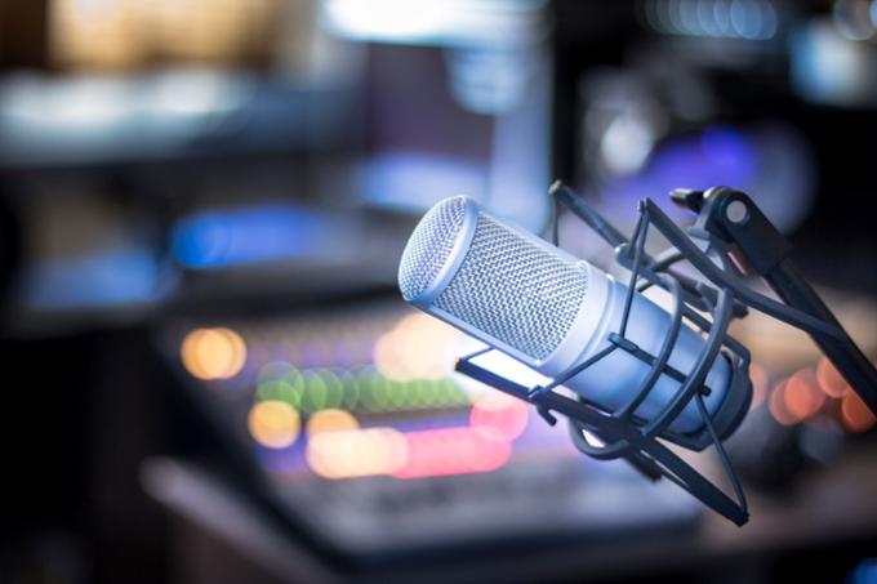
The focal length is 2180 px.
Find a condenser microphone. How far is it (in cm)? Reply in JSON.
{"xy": [556, 315], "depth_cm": 89.6}
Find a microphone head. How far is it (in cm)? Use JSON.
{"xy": [493, 279], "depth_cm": 89.1}
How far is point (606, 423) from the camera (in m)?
0.89
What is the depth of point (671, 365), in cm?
90.1
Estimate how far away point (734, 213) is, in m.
0.91
